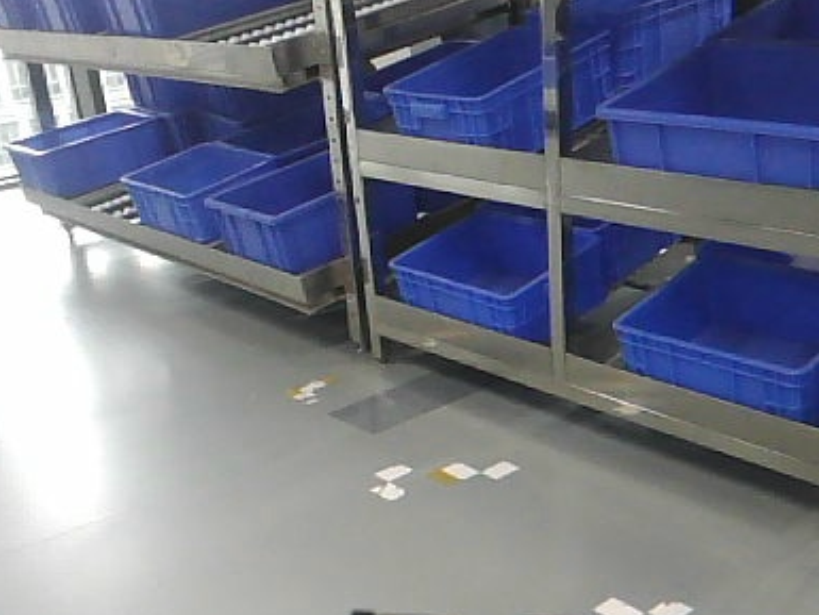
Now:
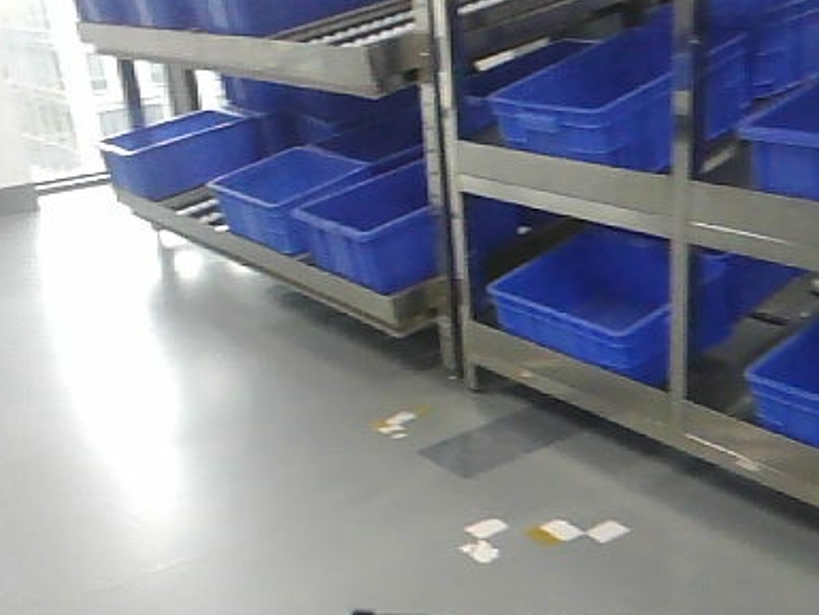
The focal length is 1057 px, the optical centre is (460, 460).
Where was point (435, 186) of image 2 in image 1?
[338, 172]
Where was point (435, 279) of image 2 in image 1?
[340, 259]
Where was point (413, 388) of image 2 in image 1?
[324, 360]
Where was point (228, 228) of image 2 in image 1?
[141, 221]
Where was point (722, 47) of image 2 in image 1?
[587, 43]
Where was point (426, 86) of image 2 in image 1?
[327, 81]
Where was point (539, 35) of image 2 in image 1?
[429, 34]
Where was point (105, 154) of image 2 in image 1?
[15, 155]
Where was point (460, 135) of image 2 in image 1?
[359, 124]
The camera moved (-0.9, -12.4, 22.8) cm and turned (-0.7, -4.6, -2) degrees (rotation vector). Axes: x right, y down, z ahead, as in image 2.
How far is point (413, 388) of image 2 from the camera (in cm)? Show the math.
Match in image 1: (324, 360)
Lens distortion: small
With the camera's turn undone = (324, 360) rotated by (0.7, 4.6, 2) degrees = (413, 345)
Disparity in y = 345 - 388 = -43 px
Pixels from centre = 345 - 460 = -115 px
Depth = (focal length * move down - pixels from centre * move ahead) / disparity = (1057 * (-12.4) - (-115) * 22.8) / (-43) = (-13106.8 - (-2622)) / (-43) = -10484.8 / (-43) = 243.8 cm
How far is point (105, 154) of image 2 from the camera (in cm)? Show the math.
Match in image 1: (15, 155)
Lens distortion: small
With the camera's turn undone = (15, 155) rotated by (0.7, 4.6, 2) degrees = (121, 137)
Disparity in y = 137 - 154 = -17 px
Pixels from centre = 137 - 460 = -323 px
Depth = (focal length * move down - pixels from centre * move ahead) / disparity = (1057 * (-12.4) - (-323) * 22.8) / (-17) = (-13106.8 - (-7364.4)) / (-17) = -5742.4 / (-17) = 337.8 cm
